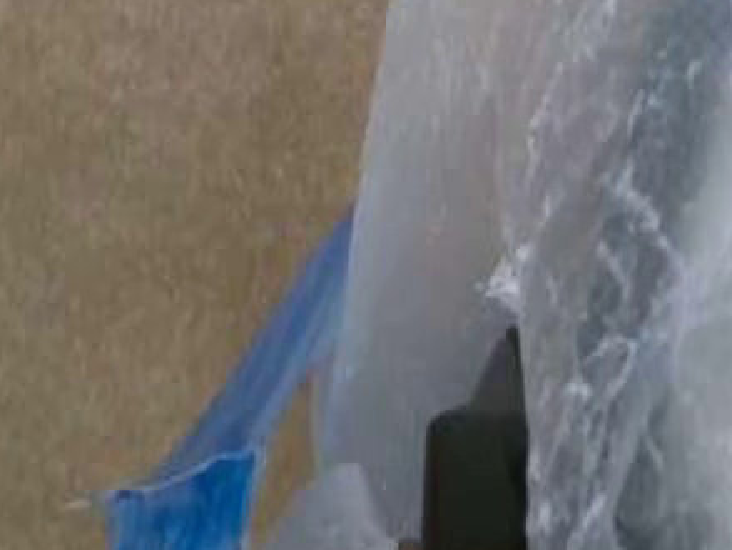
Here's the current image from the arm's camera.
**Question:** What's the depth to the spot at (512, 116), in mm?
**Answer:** 132 millimeters

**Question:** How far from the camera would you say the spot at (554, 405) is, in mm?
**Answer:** 102 millimeters

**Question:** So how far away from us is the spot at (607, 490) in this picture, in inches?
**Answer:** 3.7 inches

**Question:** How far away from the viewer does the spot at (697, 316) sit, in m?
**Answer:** 0.100 meters

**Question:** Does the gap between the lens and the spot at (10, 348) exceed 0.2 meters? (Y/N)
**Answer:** Y

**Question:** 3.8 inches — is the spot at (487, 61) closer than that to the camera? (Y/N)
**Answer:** N

